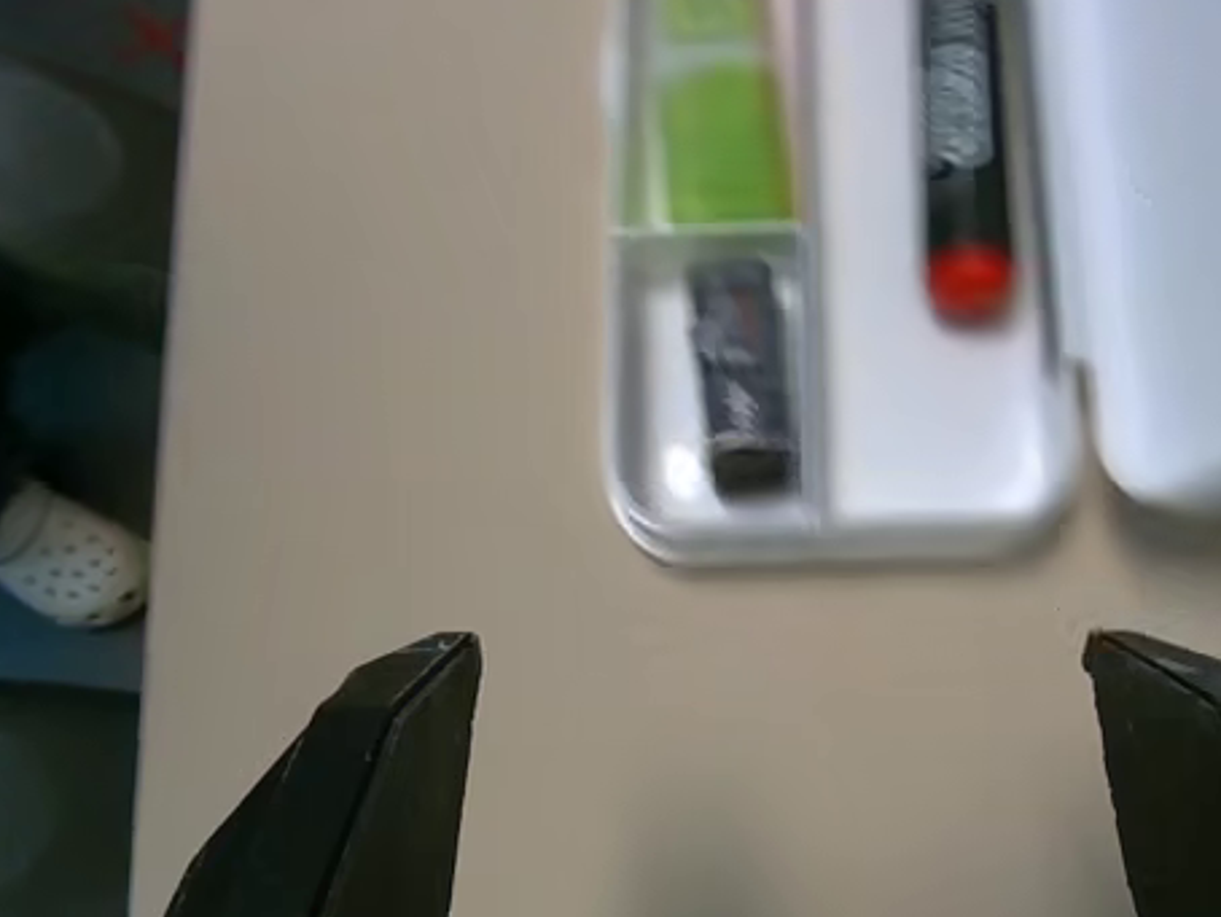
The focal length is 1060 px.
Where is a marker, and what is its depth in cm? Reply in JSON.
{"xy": [969, 232], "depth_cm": 19.7}
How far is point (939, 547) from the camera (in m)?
0.195
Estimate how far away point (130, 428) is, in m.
1.056
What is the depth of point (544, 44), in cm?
22.6
